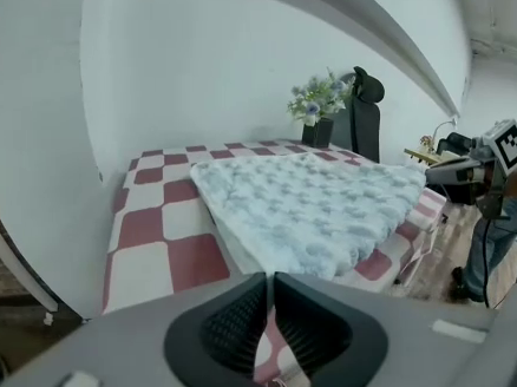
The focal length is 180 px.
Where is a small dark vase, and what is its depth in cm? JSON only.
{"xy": [316, 135], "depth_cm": 67.2}
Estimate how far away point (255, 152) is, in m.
0.57
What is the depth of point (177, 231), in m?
0.23
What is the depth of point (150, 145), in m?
0.55
